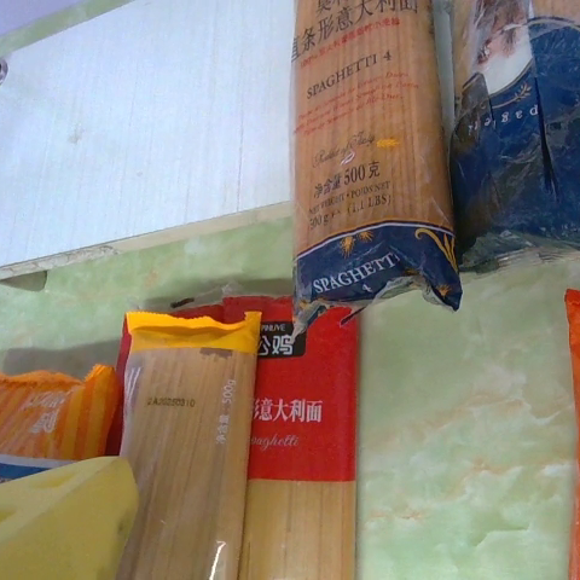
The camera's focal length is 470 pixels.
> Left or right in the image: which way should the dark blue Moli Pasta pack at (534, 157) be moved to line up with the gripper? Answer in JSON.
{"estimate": "left"}
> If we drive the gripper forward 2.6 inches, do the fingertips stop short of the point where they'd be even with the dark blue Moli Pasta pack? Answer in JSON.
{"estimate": true}
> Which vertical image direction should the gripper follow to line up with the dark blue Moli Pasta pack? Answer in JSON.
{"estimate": "up"}
